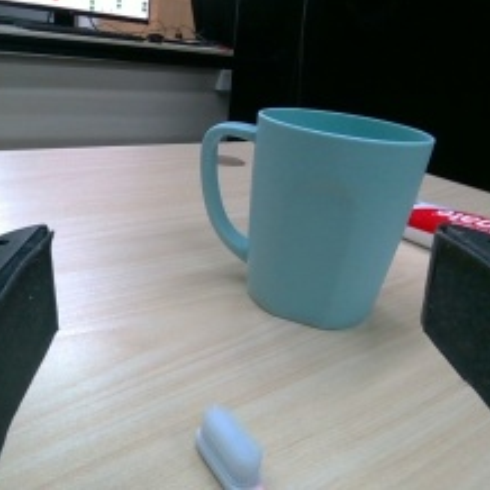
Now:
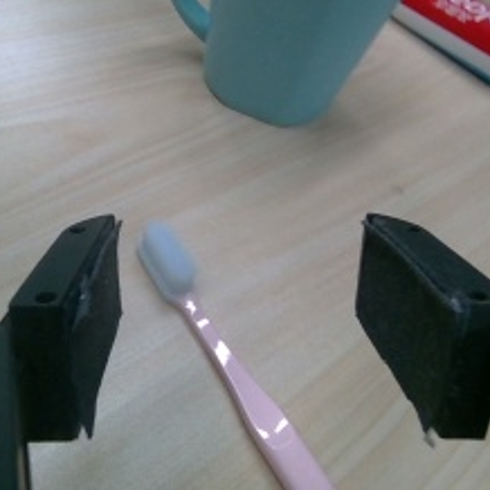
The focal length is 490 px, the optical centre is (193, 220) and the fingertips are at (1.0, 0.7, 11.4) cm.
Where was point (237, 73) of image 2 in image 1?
[278, 281]
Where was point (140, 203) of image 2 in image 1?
[196, 399]
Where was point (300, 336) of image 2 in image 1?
out of view
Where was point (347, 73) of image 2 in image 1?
[382, 276]
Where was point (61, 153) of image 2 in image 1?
[117, 357]
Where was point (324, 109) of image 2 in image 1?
[368, 313]
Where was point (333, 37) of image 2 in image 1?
[362, 237]
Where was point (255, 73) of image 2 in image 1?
[296, 278]
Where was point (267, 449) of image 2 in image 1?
out of view
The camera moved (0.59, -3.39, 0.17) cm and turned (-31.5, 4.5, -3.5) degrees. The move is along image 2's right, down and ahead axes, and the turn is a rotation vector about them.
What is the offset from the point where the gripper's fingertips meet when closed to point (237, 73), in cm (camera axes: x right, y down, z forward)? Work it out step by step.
Match in image 1: (278, 281)
Lens distortion: small
Corrected for the turn = (278, 281) rotated by (31.5, -4.5, 3.5) degrees = (248, 3)
Disparity in y = 3 - 73 = -70 px
Pixels from centre = 3 - 220 = -217 px
Depth = (focal length * move down - pixels from centre * move ahead) / disparity = (490 * (-3.39) - (-217) * 0.17) / (-70) = (-1661.1 - (-36.89)) / (-70) = -1624.21 / (-70) = 23.2 cm
Right of the camera = (x - centre x) * depth / focal length = (237 - 193) * 23.2 / 490 = 2.1 cm
Down from the camera = (y - centre y) * depth / focal length = (73 - 220) * 23.2 / 490 = -7.0 cm
From the fingertips = (right, down, depth) - fingertips = (2.1, -7.0, 23.2) - (1.0, 0.7, 11.4) = (1.1, -7.7, 11.8) cm
Between the fingers? no
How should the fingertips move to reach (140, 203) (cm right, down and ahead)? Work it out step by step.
Match in image 1: (196, 399)
Lens distortion: small
Corrected for the turn = (196, 399) rotated by (31.5, -4.5, 3.5) degrees = (155, 120)
Disparity in y = 120 - 203 = -83 px
Pixels from centre = 120 - 220 = -100 px
Depth = (focal length * move down - pixels from centre * move ahead) / disparity = (490 * (-3.39) - (-100) * 0.17) / (-83) = (-1661.1 - (-17)) / (-83) = -1644.1 / (-83) = 19.8 cm
Right of the camera = (x - centre x) * depth / focal length = (140 - 193) * 19.8 / 490 = -2.1 cm
Down from the camera = (y - centre y) * depth / focal length = (203 - 220) * 19.8 / 490 = -0.7 cm
From the fingertips = (right, down, depth) - fingertips = (-2.1, -0.7, 19.8) - (1.0, 0.7, 11.4) = (-3.1, -1.4, 8.4) cm
Between the fingers? no
